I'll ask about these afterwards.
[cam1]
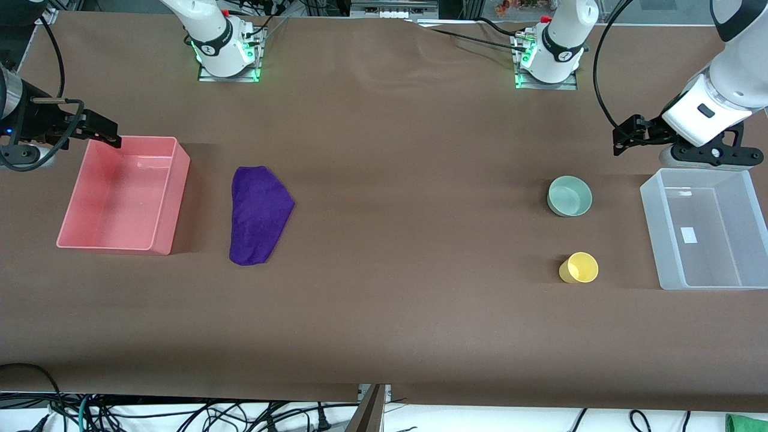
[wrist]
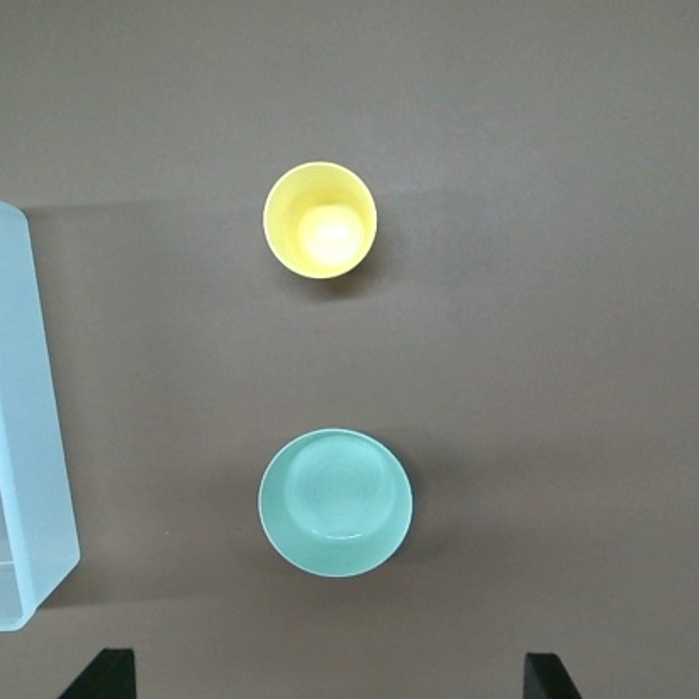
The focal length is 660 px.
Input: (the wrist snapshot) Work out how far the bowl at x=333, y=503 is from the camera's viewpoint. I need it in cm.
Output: Close to 55.3cm.
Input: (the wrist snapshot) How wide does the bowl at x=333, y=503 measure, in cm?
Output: I'd put it at 12.3cm.
